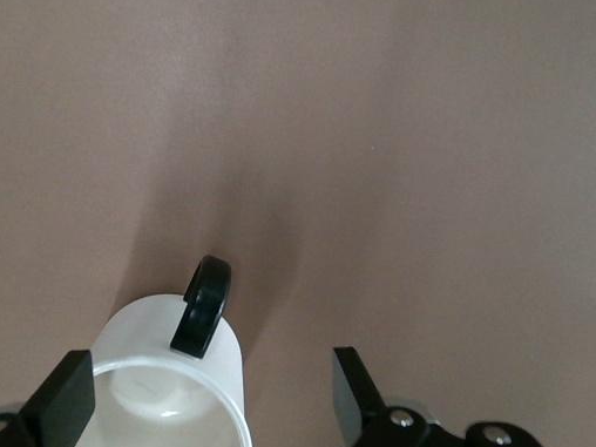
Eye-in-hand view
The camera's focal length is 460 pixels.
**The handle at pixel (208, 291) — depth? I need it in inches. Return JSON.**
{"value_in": 8.2}

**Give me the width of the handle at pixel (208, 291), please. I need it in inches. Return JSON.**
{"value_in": 0.7}

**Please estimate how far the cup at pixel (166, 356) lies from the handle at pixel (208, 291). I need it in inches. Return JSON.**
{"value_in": 1.4}

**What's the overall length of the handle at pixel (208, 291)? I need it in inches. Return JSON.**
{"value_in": 1.9}

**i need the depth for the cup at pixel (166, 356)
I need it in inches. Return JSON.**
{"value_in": 8.1}

